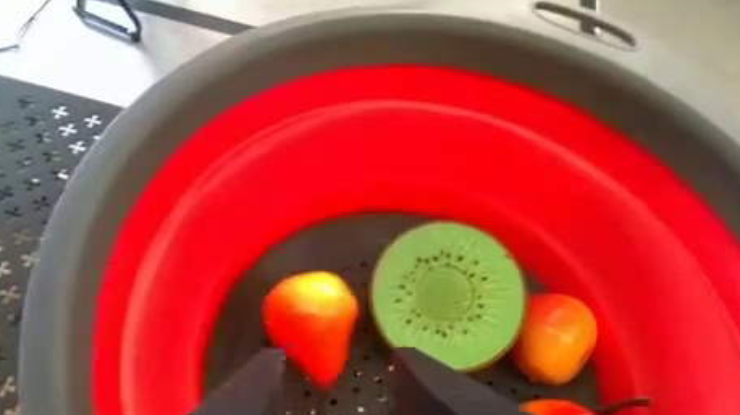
### Wedging a spacer between the red fruit at column 309, row 309 and the orange-red fruit at column 553, row 349, should it be placed just left or right of the red fruit at column 309, row 309 in the image?
Right.

### To crop this photo so the red fruit at column 309, row 309 stays in but the orange-red fruit at column 553, row 349 is cut off, which side should I trim from, right or left?
Right.

